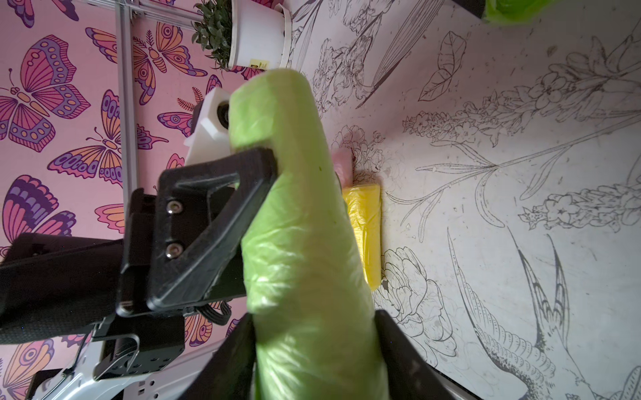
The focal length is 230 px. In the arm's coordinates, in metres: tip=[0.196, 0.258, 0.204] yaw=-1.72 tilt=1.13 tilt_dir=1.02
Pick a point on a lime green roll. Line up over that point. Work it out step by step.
Lime green roll: at (310, 304)
Going straight down, the gripper lands at: (531, 251)
Offset right in the picture ≈ 0.013 m (measured parallel to the ground, though from here the point appears left of the landing spot)
Offset up in the picture ≈ 0.017 m (measured parallel to the ground, though from here the point appears below the landing spot)
Picture right, in the arm's axes = (cos(yaw), sin(yaw)) = (cos(-1.72), sin(-1.72)) = (-0.149, -0.989)
Picture up, in the arm's axes = (-sin(yaw), cos(yaw)) = (0.989, -0.149)
Move = offset right * picture right + offset up * picture up = 0.013 * (-0.149, -0.989) + 0.017 * (0.989, -0.149) = (0.015, -0.015) m
Goal = tip + move = (0.196, 0.258) + (0.015, -0.015) = (0.211, 0.243) m
Distance to move = sqrt(0.015^2 + (-0.015)^2) = 0.021 m
Lined up before the move (within 0.02 m)? 0.021 >= 0.02, so no
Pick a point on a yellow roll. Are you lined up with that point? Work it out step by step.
Yellow roll: at (361, 196)
Going straight down, the gripper lands at: (531, 251)
Offset right in the picture ≈ -0.167 m
Offset up in the picture ≈ 0.029 m
Picture right, in the arm's axes = (cos(yaw), sin(yaw)) = (cos(-1.72), sin(-1.72)) = (-0.149, -0.989)
Picture up, in the arm's axes = (-sin(yaw), cos(yaw)) = (0.989, -0.149)
Move = offset right * picture right + offset up * picture up = -0.167 * (-0.149, -0.989) + 0.029 * (0.989, -0.149) = (0.054, 0.161) m
Goal = tip + move = (0.196, 0.258) + (0.054, 0.161) = (0.250, 0.419) m
Distance to move = sqrt(0.054^2 + 0.161^2) = 0.170 m
Lined up (within 0.02 m)? 0.170 >= 0.02, so no
